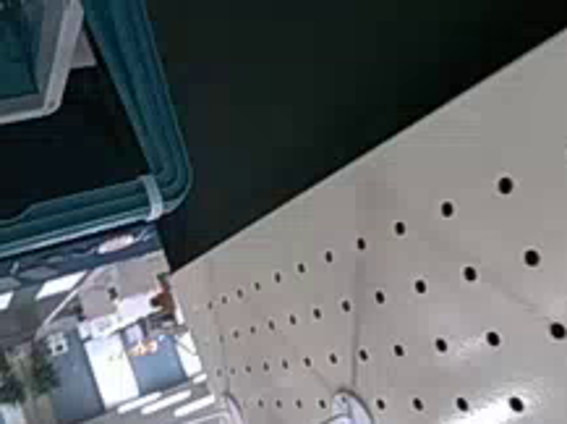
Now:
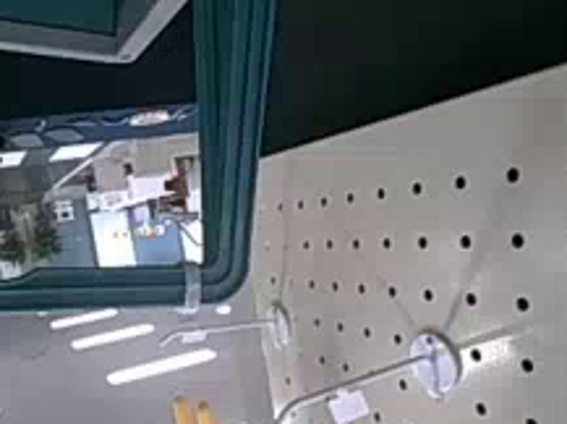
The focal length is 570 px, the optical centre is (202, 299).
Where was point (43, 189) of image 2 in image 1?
[34, 327]
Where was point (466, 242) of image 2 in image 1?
[346, 306]
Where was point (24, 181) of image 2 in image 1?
[15, 322]
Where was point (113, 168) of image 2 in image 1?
[99, 295]
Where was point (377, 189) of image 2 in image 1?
[274, 274]
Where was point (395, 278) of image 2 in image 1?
[307, 349]
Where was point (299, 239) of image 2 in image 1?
[229, 330]
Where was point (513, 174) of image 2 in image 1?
[361, 243]
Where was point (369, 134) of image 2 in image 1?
[257, 230]
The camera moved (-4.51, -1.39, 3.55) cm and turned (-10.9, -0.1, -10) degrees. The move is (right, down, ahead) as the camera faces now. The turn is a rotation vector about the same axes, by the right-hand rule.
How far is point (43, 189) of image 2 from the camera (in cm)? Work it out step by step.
Match in image 1: (34, 327)
Lens distortion: small
Corrected for the turn = (34, 327) rotated by (10.9, 0.1, 10) degrees = (40, 188)
Disparity in x = 40 - 43 = -3 px, too small to triangulate
Estimated depth ≈ 581.7 cm
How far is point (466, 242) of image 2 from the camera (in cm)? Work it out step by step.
Match in image 1: (346, 306)
Lens distortion: small
Corrected for the turn = (346, 306) rotated by (10.9, 0.1, 10) degrees = (355, 223)
Disparity in x = 355 - 466 = -111 px
Pixels from centre = 355 - 202 = 153 px
Depth = (focal length × move right - pixels from centre × move ahead) / disparity = (570 × (-4.51) - 153 × 3.55) / (-111) = (-2570.7 - 543.15) / (-111) = -3113.85 / (-111) = 28.1 cm
